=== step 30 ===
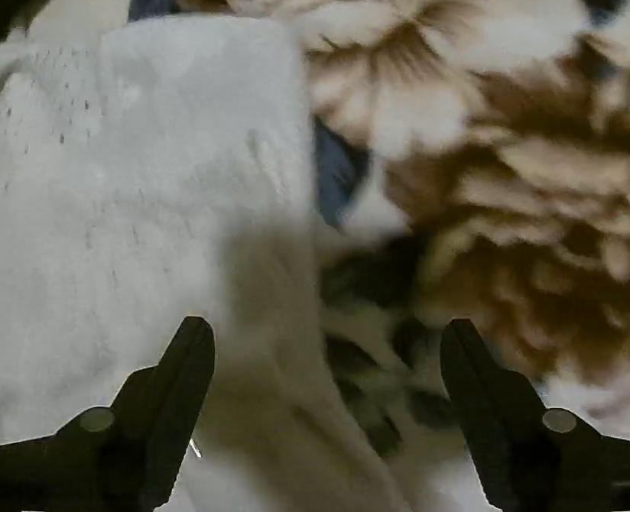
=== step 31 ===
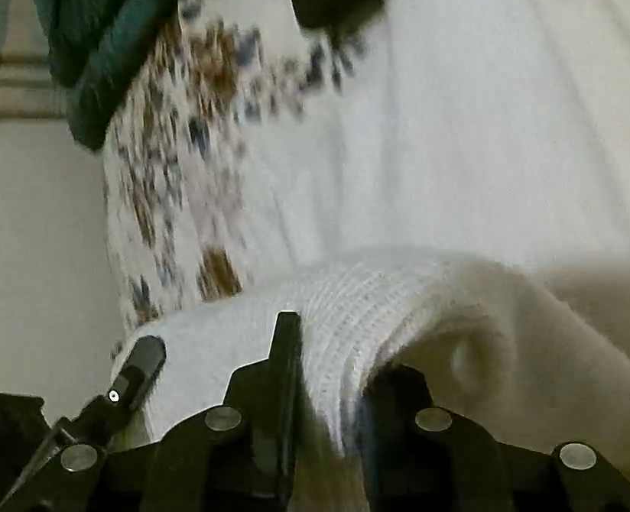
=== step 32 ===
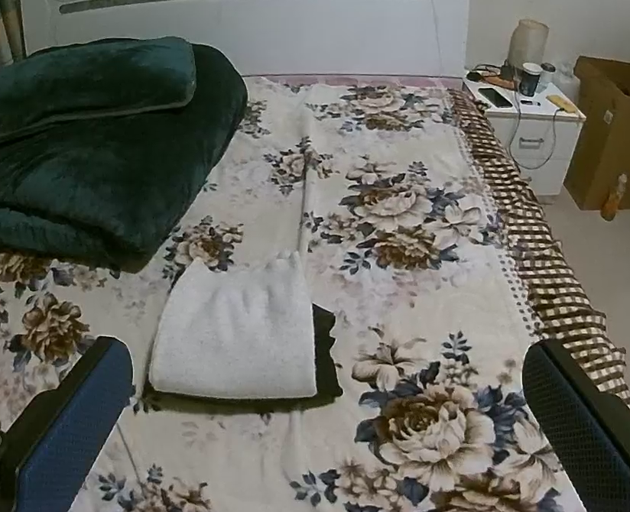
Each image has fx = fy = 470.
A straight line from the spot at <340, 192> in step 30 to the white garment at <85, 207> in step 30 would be 5.3 inches long.
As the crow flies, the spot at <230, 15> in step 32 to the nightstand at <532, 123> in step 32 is 51.0 inches.
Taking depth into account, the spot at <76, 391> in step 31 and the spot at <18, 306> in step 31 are 13.5 inches apart.
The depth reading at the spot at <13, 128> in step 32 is 37.7 inches.
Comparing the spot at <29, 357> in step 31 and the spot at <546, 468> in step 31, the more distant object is the spot at <29, 357> in step 31.
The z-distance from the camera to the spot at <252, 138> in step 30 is 7.7 inches.
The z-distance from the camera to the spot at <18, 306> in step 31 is 53.7 inches.
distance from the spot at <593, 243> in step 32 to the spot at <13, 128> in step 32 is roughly 82.3 inches
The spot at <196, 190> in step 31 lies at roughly 27.7 inches from the camera.
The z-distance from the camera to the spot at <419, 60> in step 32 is 71.3 inches.
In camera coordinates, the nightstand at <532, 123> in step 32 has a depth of 69.2 inches.
